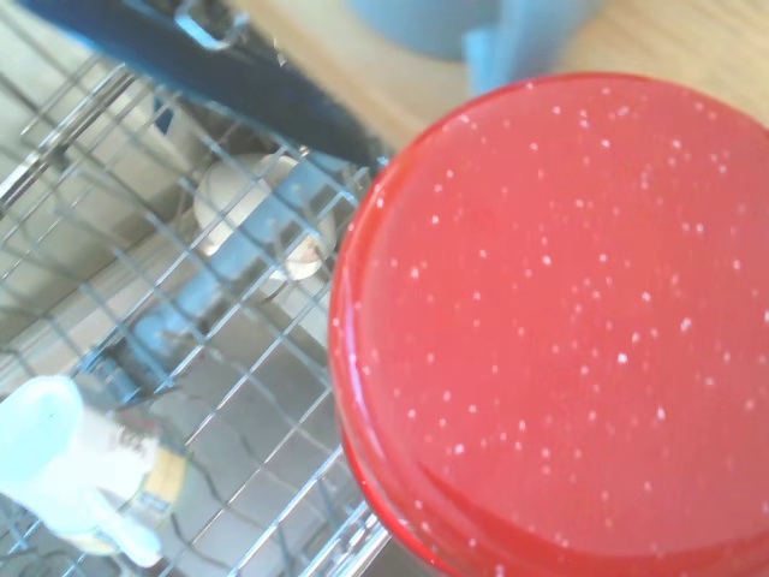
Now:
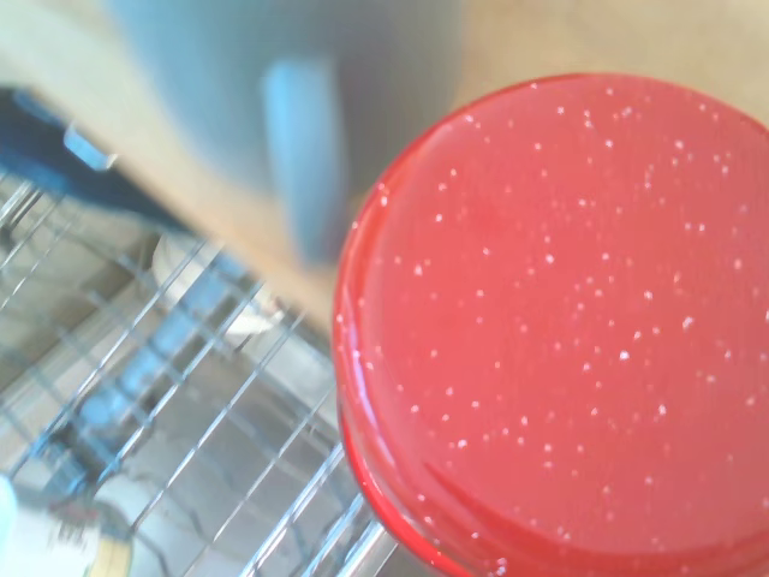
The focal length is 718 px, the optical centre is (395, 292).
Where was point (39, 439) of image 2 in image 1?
[90, 354]
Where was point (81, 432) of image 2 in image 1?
[134, 349]
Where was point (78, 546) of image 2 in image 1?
[138, 451]
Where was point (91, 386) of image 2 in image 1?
[147, 305]
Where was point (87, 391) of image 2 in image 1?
[142, 309]
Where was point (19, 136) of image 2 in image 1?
[120, 20]
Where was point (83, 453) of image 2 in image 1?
[134, 372]
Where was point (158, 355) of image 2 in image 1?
[216, 277]
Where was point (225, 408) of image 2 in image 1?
[281, 335]
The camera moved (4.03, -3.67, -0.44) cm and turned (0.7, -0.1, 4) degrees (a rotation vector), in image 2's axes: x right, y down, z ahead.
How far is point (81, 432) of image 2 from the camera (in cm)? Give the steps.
Same point in image 1: (134, 349)
Lens distortion: small
Corrected for the turn = (134, 349) rotated by (-0.7, 0.1, -4) degrees = (140, 376)
Shift in x = 140 - 81 = 59 px
Pixels from centre = 140 - 395 = -255 px
Depth = (focal length · move right - pixels from centre · move ahead) / shift = (718 · 4.03 - (-255) · (-0.44)) / 59 = (2893.54 - 112.2) / 59 = 2781.34 / 59 = 47.1 cm
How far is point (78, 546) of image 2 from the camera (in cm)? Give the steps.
Same point in image 1: (138, 451)
Lens distortion: small
Corrected for the turn = (138, 451) rotated by (-0.7, 0.1, -4) degrees = (151, 478)
Shift in x = 151 - 78 = 73 px
Pixels from centre = 151 - 395 = -244 px
Depth = (focal length · move right - pixels from centre · move ahead) / shift = (718 · 4.03 - (-244) · (-0.44)) / 73 = (2893.54 - 107.36) / 73 = 2786.18 / 73 = 38.2 cm
